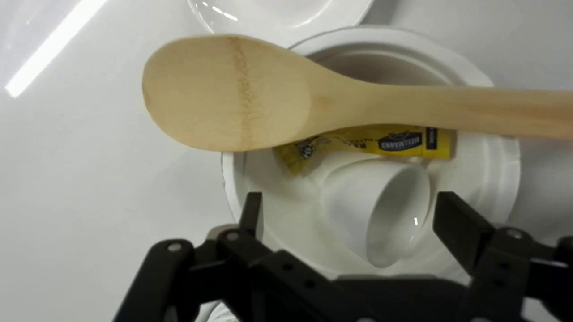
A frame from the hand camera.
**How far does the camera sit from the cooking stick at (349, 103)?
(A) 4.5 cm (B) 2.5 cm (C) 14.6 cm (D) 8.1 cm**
(C)

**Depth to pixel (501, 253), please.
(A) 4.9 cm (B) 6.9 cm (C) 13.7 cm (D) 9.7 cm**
(D)

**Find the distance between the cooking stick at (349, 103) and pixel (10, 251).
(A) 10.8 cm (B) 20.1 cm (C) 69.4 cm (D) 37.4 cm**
(D)

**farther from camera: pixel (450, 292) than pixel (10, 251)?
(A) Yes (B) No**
(B)

